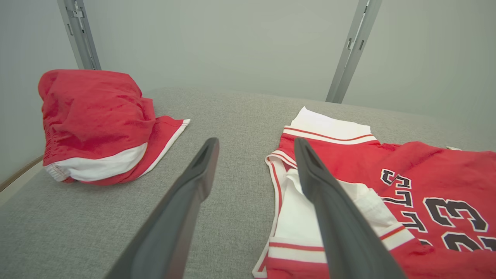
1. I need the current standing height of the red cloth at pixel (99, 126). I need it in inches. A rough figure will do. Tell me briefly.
It stands 4 in high.
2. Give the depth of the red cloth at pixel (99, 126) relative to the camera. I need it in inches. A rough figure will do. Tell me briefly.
Maybe 8 in.
